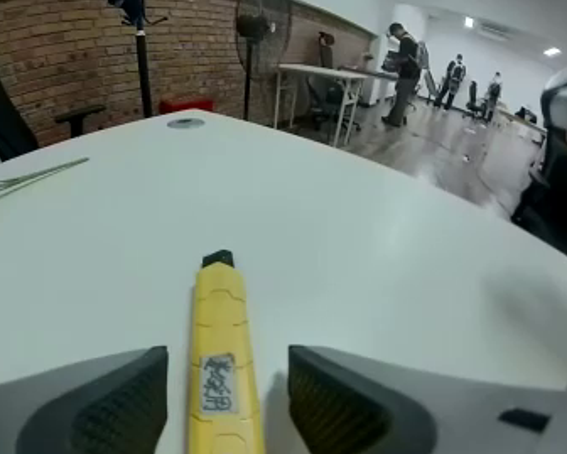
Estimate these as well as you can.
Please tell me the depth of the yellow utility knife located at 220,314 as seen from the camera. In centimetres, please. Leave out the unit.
10.9

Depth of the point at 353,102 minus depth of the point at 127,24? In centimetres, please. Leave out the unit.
160.7

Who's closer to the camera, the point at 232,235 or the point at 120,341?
point at 120,341

